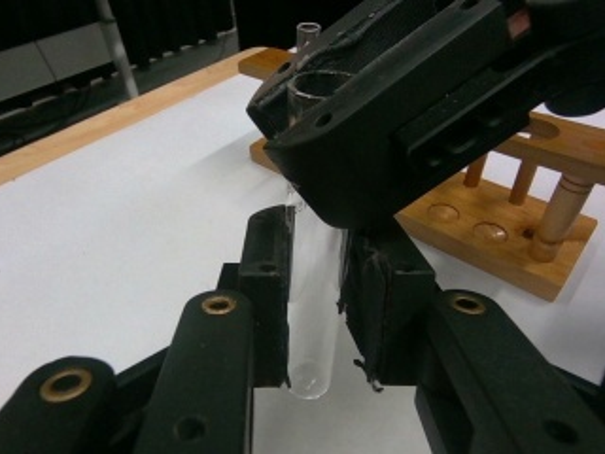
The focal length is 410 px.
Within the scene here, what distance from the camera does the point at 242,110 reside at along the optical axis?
420 mm

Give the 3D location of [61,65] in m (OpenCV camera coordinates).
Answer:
(-0.927, -0.622, 1.520)

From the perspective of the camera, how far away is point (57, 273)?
262 mm

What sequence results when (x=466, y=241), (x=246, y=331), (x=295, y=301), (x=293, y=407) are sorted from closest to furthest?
1. (x=246, y=331)
2. (x=295, y=301)
3. (x=293, y=407)
4. (x=466, y=241)

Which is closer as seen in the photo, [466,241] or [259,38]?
[466,241]

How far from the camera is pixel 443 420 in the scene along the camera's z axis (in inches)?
2.73

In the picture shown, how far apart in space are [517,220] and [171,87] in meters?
0.437

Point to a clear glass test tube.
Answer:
[314, 313]

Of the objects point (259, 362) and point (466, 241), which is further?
point (466, 241)

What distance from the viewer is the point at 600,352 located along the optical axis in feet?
0.693

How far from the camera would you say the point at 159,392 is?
0.053m

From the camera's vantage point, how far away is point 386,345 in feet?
0.264

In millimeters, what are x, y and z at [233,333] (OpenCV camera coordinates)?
(-11, 17, 65)

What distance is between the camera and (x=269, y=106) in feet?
0.275

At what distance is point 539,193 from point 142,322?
0.922 feet

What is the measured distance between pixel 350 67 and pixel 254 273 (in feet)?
0.148

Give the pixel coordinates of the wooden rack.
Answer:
(532,227)

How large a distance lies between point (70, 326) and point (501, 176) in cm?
31.3

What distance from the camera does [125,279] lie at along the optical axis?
0.257 m
